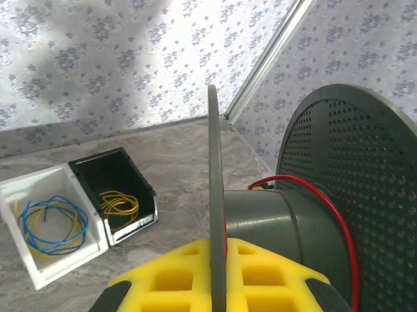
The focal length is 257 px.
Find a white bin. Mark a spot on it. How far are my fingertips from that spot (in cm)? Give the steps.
Where the fingertips would meet: at (215, 252), depth ≈ 9.3 cm
White bin: at (71, 263), depth ≈ 43.2 cm
Ahead = object depth - fingertip depth = 43.2 - 9.3 = 33.9 cm
Right of the fingertips ≈ -24.0 cm
Down from the fingertips ≈ 14.9 cm
Distance = sqrt(ahead^2 + right^2 + down^2) = sqrt(33.9^2 + (-24.0)^2 + 14.9^2) = 44.1 cm
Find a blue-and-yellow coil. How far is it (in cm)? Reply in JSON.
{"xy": [48, 225], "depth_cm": 48.1}
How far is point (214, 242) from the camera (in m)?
0.06
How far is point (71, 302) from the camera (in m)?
0.43
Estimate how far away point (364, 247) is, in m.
0.11
